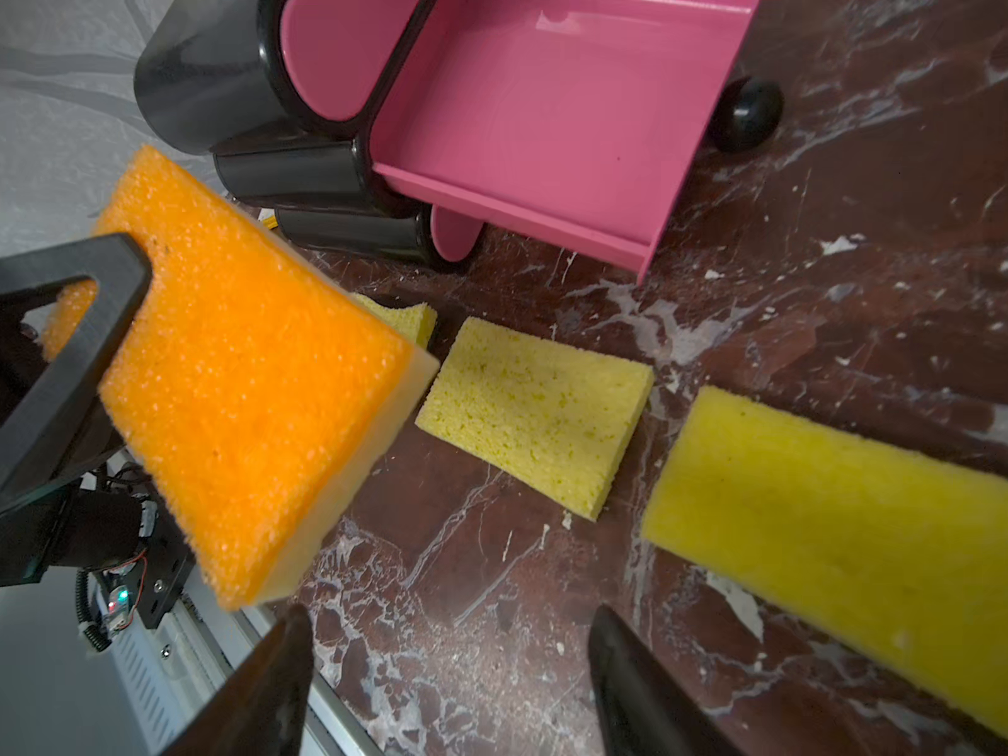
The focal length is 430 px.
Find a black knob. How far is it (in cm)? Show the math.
Location: (746, 114)
Edge pixels: (717, 103), (775, 129)
Span in the image = √((775 − 717)² + (129 − 103)²) = 64 px
True span ≈ 2.8 cm
Distance from the camera = focal length × true span / span in the image = 430 × 2.8 / 64 = 18.8 cm
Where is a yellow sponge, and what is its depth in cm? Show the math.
Location: (906, 549)
Edge pixels: (843, 640), (943, 463)
Span in the image = √((943 − 843)² + (640 − 463)²) = 203 px
True span ≈ 6.6 cm
Distance from the camera = focal length × true span / span in the image = 430 × 6.6 / 203 = 14.0 cm
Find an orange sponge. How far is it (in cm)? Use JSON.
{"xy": [259, 389], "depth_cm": 10.3}
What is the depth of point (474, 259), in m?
0.320
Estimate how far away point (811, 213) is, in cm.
20.9
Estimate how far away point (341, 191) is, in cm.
25.4
